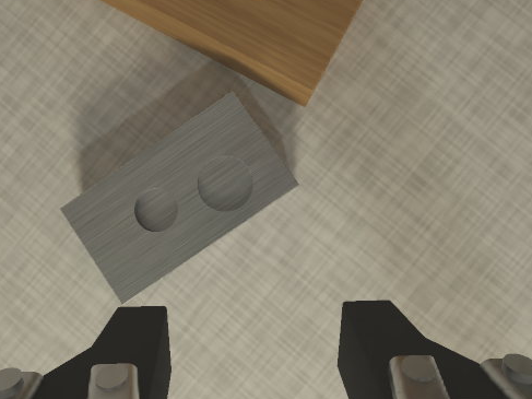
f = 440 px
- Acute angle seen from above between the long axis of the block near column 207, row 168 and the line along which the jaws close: 33 degrees
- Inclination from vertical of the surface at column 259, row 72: 0 degrees
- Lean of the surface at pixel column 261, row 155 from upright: 90 degrees
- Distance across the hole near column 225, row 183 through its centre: 2.5 centimetres
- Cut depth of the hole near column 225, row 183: 0.3 centimetres
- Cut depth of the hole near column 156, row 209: 0.6 centimetres
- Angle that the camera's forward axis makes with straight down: 2 degrees
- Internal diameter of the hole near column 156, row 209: 2.0 centimetres
